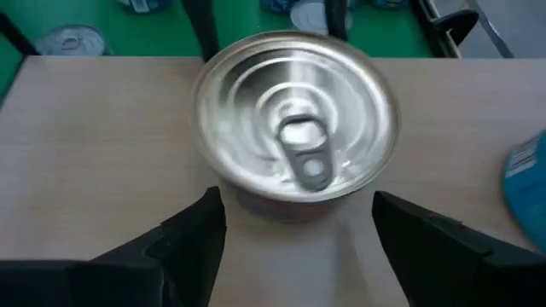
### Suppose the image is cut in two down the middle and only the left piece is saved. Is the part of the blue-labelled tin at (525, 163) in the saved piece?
No

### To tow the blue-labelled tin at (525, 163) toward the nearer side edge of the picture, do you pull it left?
No

